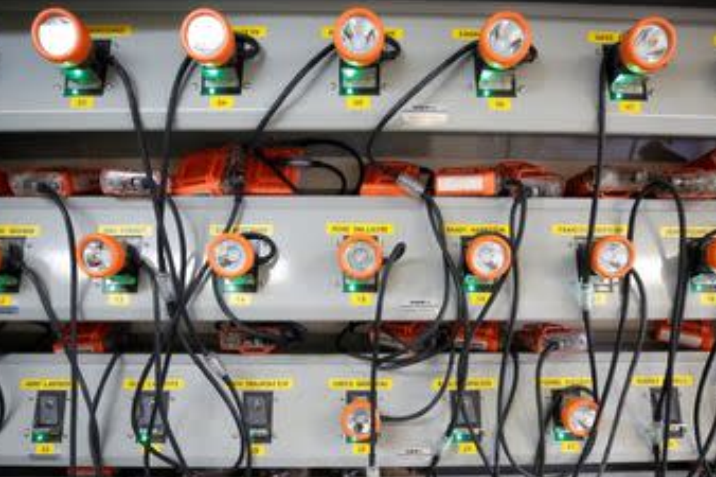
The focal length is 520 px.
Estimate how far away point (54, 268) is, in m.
0.570
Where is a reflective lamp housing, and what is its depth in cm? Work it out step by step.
Pixel: (73, 51)
Endpoints: (43, 11), (102, 90)
Span in pixels = √((102 - 43)² + (90 - 11)²) = 99 px
True span ≈ 9.3 cm
Distance from the camera = focal length · true span / span in pixels = 520 · 9.3 / 99 = 48.8 cm
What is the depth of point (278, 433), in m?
0.611
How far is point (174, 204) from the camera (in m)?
0.557
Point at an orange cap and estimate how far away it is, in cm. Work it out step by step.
Pixel: (70, 51)
Endpoints: (37, 15), (85, 58)
Span in pixels = √((85 - 37)² + (58 - 15)²) = 64 px
True span ≈ 6.1 cm
Distance from the camera = focal length · true span / span in pixels = 520 · 6.1 / 64 = 49.6 cm
